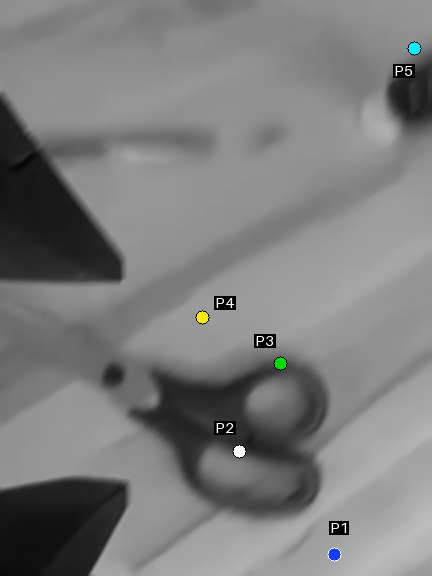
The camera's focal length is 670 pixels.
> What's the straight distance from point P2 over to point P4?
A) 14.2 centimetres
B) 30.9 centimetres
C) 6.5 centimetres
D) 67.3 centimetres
C)
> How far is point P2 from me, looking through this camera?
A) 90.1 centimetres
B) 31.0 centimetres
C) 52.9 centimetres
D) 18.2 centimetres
B)
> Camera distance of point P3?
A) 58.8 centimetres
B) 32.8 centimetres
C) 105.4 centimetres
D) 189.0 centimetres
B)
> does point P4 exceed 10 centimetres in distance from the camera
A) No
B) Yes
B)
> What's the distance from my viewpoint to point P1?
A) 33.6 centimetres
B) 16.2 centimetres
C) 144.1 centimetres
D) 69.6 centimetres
A)
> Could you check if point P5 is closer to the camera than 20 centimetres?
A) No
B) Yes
A)
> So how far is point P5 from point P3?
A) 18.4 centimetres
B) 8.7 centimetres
A)
